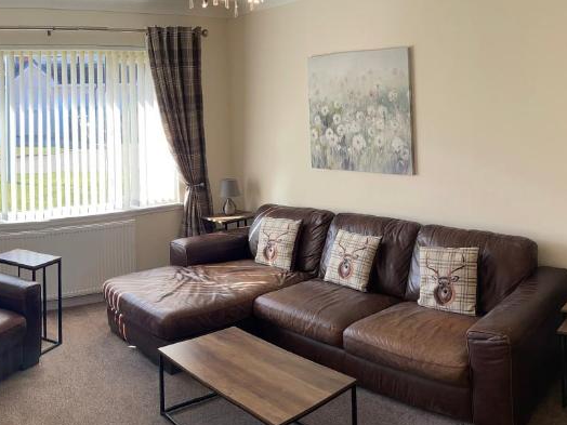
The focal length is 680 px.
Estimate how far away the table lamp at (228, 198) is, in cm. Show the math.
Opposite edges: (229, 177), (231, 215)
Actual span: about 32.5 cm
Span in pixels = sqrt((231 - 229)^2 + (215 - 177)^2) = 38 px
Depth = focal length * actual span / span in pixels = 680 * 32.5 / 38 = 581.6 cm
